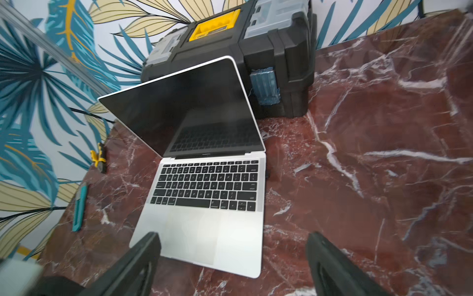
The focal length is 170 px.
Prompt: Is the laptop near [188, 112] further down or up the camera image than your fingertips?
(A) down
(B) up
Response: B

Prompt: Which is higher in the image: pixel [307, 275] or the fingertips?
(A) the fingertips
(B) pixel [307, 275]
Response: A

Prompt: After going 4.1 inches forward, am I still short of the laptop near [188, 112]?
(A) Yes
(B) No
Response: A

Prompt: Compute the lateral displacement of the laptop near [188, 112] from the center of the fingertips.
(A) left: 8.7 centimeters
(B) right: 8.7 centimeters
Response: A

